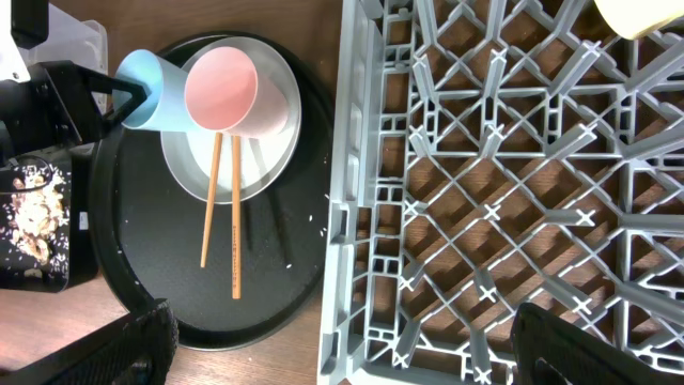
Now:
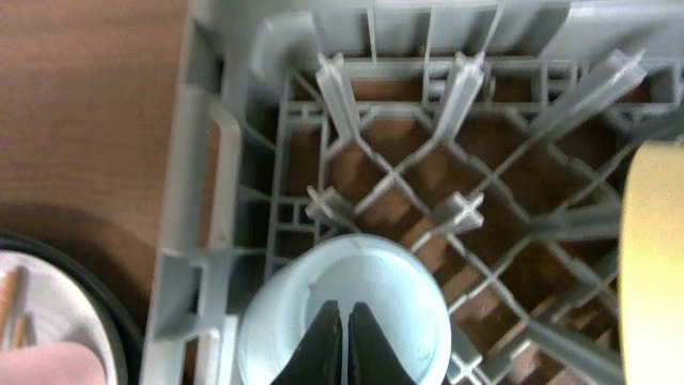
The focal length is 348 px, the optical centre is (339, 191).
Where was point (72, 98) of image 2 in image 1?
out of view
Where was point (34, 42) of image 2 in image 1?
out of view
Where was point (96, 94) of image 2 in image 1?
out of view
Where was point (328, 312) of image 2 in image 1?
on the gripper
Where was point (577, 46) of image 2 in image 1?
out of view
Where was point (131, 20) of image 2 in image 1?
out of view
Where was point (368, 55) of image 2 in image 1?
out of view
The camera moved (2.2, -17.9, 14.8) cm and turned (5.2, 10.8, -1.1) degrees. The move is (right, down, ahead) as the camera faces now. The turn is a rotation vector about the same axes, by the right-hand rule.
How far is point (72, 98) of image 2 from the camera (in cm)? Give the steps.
Match in image 1: out of view, so can't triangulate
Depth ≈ 26.7 cm
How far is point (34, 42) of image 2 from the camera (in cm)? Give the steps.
Match in image 1: out of view, so can't triangulate
Depth ≈ 28.1 cm
